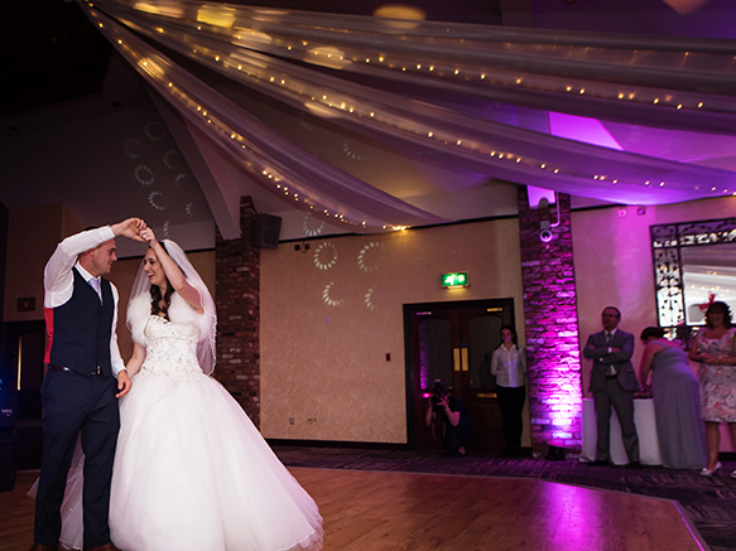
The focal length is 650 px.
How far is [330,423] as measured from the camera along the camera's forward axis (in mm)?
8673

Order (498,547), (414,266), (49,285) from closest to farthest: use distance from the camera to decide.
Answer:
(49,285) < (498,547) < (414,266)

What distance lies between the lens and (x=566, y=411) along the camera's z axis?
7.01m

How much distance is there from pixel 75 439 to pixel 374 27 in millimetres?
2319

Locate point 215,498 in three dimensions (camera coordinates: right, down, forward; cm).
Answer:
(-64, 93, 269)

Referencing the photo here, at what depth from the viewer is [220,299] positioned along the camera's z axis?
30.2ft

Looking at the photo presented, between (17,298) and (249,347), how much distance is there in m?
4.31

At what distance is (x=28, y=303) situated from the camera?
33.2 feet

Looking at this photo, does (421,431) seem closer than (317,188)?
No

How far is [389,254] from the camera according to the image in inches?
336

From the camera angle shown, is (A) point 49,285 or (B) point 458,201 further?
(B) point 458,201

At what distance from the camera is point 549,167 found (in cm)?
464

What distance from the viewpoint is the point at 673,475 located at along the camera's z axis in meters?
5.64

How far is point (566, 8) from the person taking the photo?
4328mm

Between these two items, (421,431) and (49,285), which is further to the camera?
(421,431)

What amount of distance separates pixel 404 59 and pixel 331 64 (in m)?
0.41

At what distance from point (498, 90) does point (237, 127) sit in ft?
6.44

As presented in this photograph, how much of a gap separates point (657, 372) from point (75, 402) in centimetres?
536

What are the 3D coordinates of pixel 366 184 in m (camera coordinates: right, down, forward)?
(-0.02, -0.80, 5.68)

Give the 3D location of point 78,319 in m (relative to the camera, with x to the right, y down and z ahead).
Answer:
(-1.24, 0.19, 2.69)

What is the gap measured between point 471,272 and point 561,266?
1163 millimetres

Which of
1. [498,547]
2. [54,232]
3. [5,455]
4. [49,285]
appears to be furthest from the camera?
[54,232]

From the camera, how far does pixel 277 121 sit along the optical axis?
23.8 feet
